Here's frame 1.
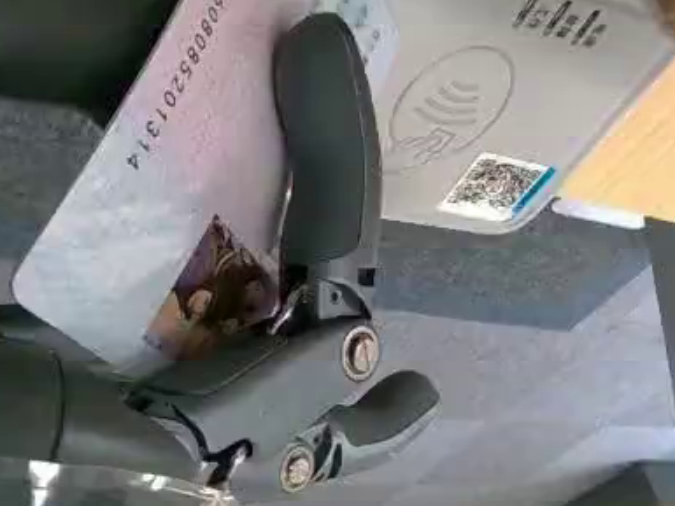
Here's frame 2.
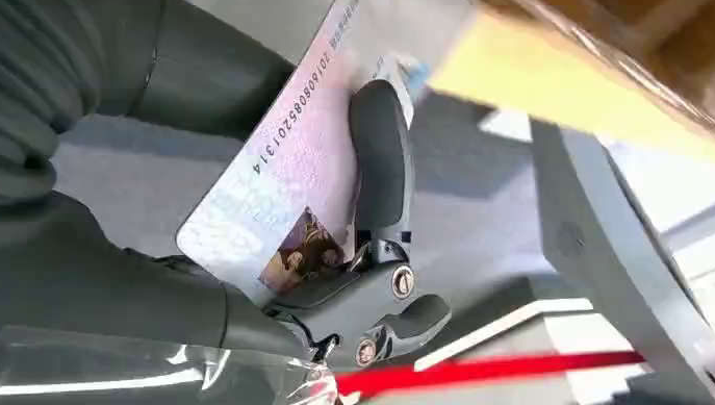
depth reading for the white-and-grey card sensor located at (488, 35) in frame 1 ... 0.165 m
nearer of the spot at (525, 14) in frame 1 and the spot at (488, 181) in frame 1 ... the spot at (525, 14) in frame 1
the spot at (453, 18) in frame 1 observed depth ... 0.159 m
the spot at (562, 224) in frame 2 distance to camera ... 1.295 m
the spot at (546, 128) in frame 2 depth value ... 1.380 m
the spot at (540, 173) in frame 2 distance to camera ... 1.383 m
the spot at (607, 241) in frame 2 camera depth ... 1.160 m
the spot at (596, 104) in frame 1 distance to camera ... 0.188 m
